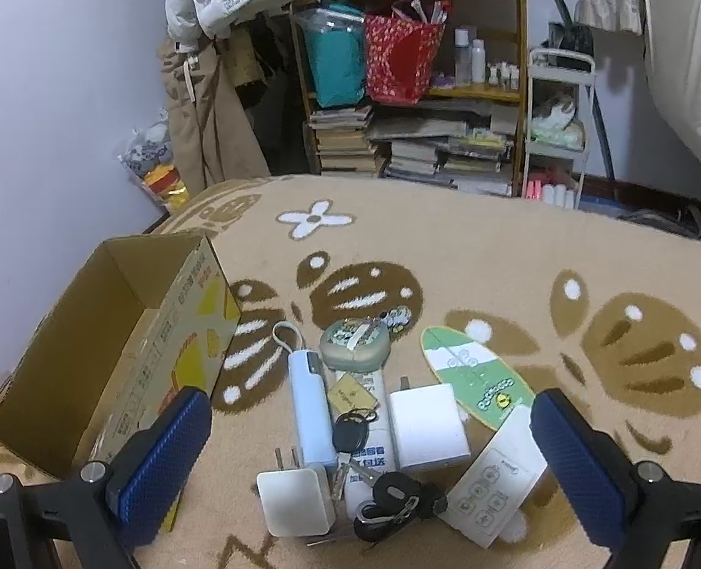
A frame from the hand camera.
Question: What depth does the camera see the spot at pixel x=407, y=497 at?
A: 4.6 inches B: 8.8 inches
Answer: B: 8.8 inches

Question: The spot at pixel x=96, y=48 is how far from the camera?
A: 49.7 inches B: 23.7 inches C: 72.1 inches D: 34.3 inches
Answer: D: 34.3 inches

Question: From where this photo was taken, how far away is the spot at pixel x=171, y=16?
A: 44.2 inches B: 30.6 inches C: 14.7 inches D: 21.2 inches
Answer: B: 30.6 inches

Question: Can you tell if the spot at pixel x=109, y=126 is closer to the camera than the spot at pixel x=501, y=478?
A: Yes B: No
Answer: B: No

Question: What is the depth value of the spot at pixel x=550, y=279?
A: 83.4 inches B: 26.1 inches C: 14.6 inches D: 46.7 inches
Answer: C: 14.6 inches

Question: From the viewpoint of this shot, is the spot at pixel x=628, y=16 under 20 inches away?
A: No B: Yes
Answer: A: No

